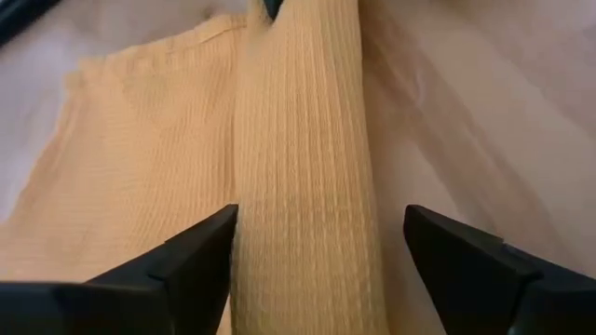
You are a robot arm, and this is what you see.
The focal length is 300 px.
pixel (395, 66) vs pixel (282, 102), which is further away pixel (395, 66)
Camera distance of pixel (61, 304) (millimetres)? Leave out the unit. 36
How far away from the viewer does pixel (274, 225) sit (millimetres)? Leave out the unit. 103
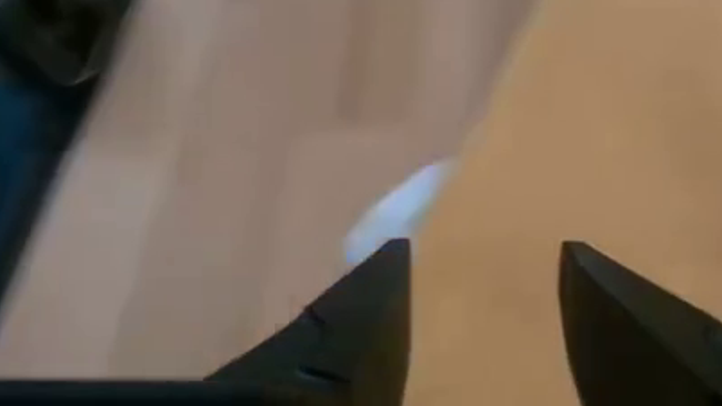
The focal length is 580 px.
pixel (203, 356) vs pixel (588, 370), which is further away pixel (203, 356)
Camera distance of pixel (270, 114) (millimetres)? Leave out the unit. 232
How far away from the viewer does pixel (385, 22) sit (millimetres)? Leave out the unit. 242
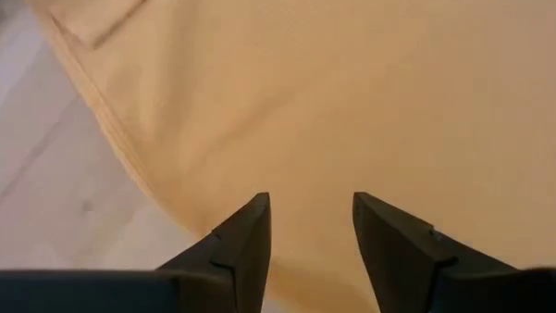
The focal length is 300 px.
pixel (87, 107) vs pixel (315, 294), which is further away pixel (87, 107)
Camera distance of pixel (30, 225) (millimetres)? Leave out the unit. 221
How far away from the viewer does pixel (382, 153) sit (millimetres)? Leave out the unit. 198
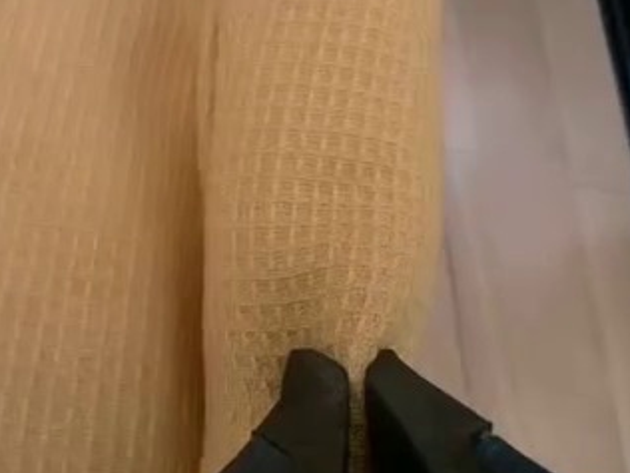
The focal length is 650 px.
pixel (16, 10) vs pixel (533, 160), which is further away pixel (533, 160)
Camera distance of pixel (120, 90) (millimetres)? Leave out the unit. 155
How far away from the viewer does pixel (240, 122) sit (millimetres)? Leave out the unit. 124
